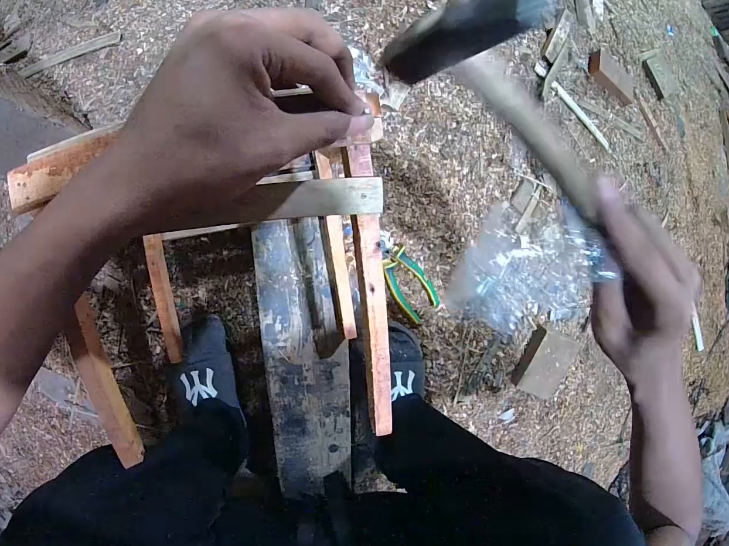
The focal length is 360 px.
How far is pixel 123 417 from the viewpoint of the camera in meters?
0.210

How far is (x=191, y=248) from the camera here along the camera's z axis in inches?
18.71

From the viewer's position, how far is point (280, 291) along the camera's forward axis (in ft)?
1.459

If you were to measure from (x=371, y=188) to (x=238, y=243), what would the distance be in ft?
1.110

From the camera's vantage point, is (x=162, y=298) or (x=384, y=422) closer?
(x=384, y=422)

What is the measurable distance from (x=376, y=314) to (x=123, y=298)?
42.6 centimetres

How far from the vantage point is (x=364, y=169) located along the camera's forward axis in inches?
8.36

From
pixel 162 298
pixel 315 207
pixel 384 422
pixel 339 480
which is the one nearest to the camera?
pixel 315 207

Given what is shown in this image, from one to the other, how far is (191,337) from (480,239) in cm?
47.5

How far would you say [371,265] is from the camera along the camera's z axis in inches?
9.08

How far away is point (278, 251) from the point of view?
0.435 meters

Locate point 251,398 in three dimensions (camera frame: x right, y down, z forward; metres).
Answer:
(-0.169, 0.193, 0.508)

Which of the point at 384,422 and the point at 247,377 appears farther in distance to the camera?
the point at 247,377

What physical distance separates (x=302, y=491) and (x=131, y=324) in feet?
1.242

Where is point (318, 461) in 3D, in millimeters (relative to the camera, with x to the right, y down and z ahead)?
(-61, 285, 487)

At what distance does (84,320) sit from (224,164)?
6.55 inches

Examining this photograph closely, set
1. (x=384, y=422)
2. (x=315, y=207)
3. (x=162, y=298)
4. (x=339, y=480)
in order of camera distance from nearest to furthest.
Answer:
(x=315, y=207) → (x=384, y=422) → (x=162, y=298) → (x=339, y=480)

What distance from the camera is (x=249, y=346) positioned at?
0.507 meters

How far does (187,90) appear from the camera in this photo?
0.110m

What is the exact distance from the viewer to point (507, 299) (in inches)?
22.51

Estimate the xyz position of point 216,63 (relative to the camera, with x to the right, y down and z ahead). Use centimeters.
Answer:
(-5.1, -8.0, 10.9)

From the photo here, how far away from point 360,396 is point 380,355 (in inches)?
12.61
